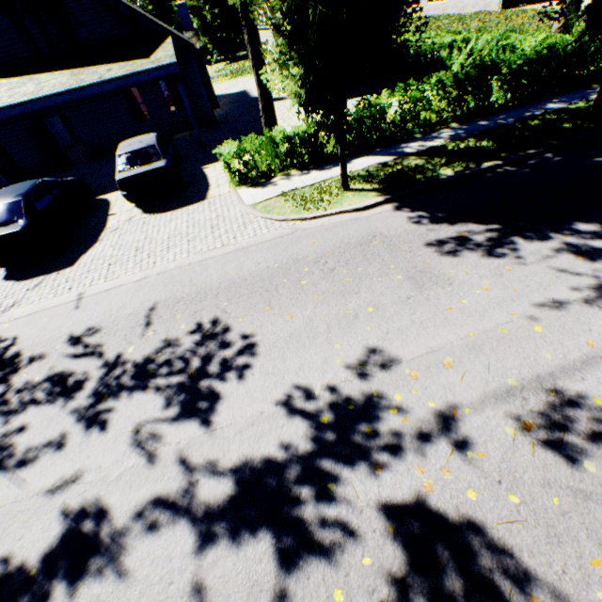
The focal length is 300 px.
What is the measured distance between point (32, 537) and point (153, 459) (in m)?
1.54

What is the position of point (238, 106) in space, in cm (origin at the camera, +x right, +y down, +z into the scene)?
(-406, -1259, 1952)

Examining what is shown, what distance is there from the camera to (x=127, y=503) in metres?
3.77

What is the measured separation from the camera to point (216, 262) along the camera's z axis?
23.5ft

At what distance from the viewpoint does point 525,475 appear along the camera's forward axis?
326cm

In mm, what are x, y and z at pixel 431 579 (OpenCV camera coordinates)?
(1227, 2626, 2834)

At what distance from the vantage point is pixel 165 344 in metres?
5.59

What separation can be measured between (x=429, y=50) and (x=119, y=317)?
67.4ft

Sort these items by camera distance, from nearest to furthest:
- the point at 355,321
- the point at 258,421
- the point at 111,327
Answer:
the point at 258,421, the point at 355,321, the point at 111,327

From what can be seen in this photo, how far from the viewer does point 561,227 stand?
5945 mm

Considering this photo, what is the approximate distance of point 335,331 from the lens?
5.10 meters

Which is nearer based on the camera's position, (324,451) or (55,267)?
(324,451)

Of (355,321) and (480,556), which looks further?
(355,321)

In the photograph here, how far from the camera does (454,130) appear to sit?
10.1m

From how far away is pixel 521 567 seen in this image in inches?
110

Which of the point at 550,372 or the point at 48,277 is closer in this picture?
the point at 550,372

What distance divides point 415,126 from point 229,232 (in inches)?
289

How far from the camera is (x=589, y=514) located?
9.71 ft

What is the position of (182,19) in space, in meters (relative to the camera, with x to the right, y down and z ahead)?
(-6.86, -16.25, 17.36)

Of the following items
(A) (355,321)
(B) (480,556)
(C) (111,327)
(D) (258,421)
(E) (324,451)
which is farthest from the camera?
(C) (111,327)

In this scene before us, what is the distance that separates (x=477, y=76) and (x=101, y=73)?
13916 mm

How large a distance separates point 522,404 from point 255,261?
5.46 m

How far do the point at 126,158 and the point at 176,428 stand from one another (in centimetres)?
937
